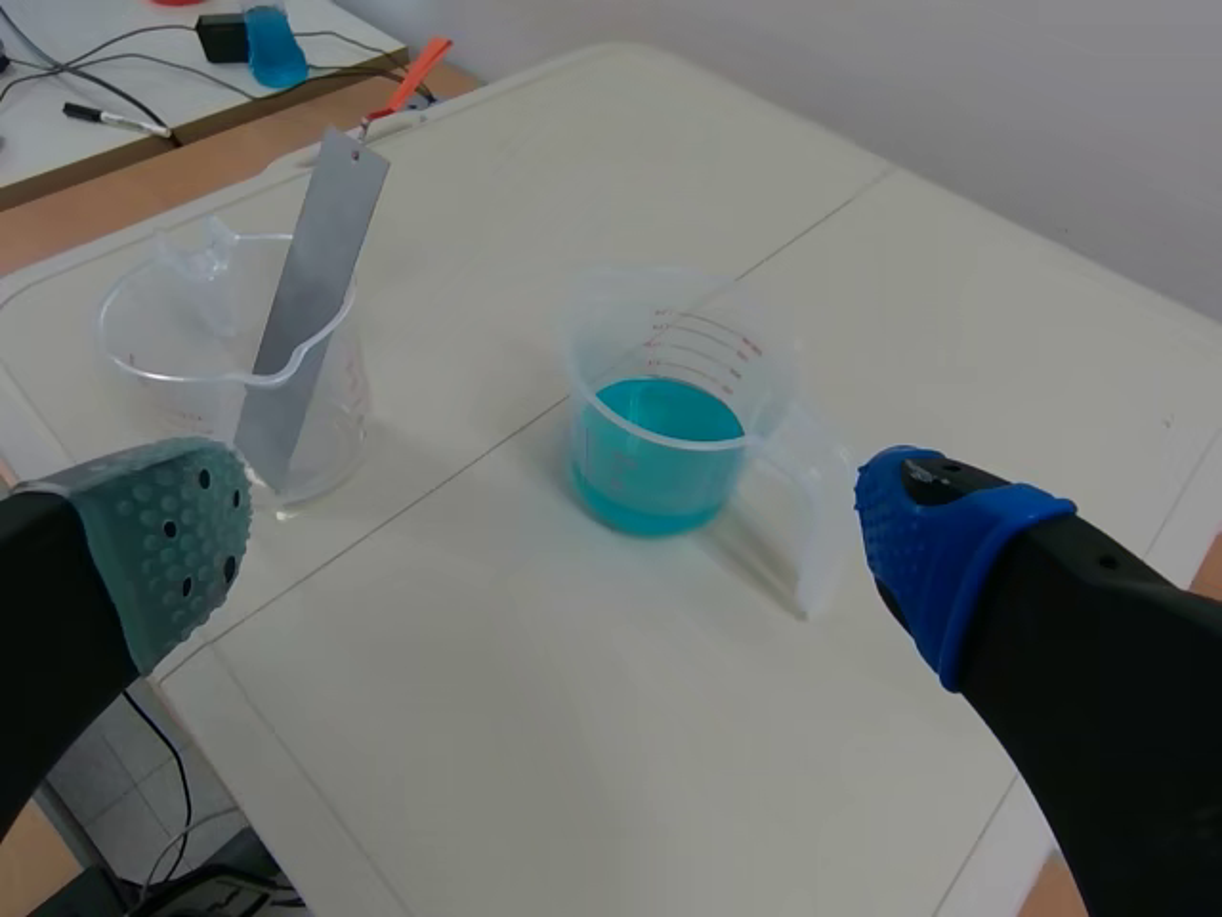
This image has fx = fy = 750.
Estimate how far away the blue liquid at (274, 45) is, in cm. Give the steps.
Actual size ≈ 6.1 cm
Endpoints: (248, 54), (295, 39)
Apparent size = √((295 - 248)² + (54 - 39)²) = 49 px
Distance = focal length × actual size / apparent size = 750 × 6.1 / 49 = 93.4 cm
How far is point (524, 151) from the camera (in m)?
0.515
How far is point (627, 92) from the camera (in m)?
0.574
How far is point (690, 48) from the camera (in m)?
0.760
